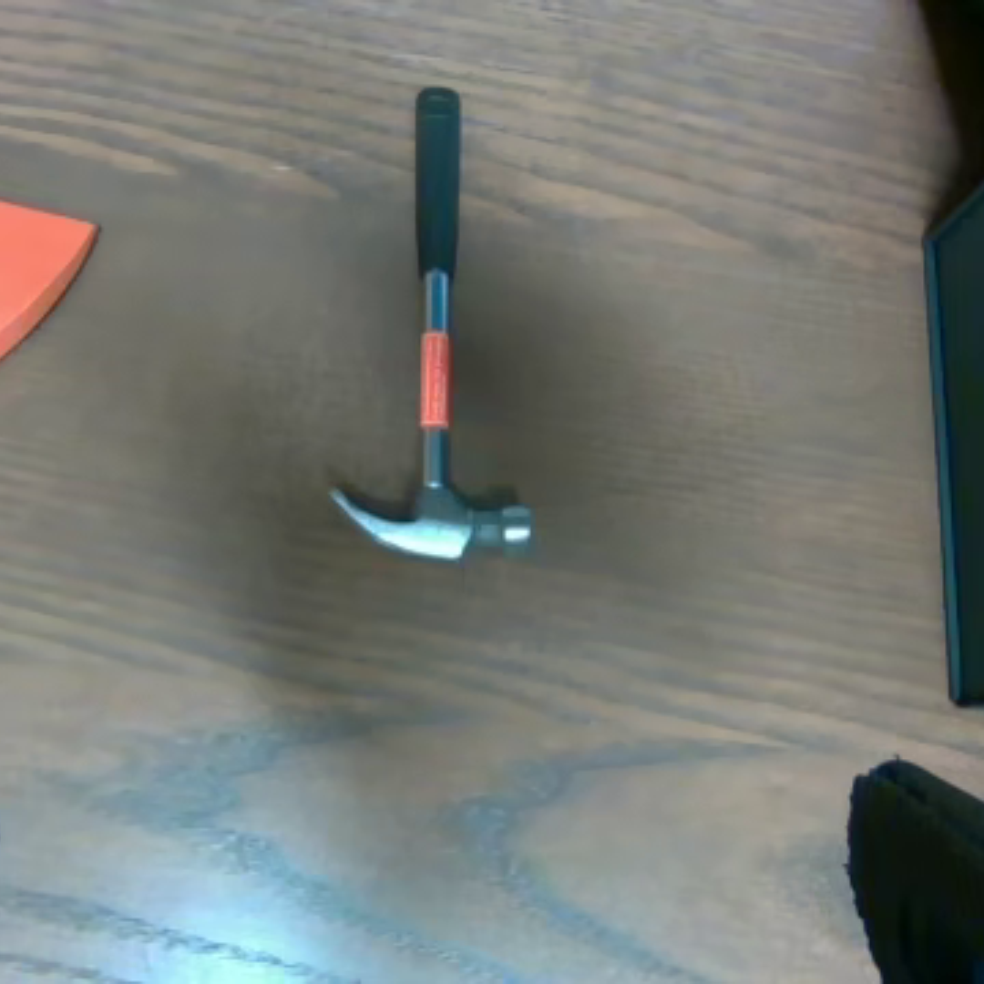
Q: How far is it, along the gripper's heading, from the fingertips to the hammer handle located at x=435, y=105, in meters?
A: about 0.300 m
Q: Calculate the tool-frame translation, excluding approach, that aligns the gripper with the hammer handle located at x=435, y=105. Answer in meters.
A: right by 0.005 m, then up by 0.056 m
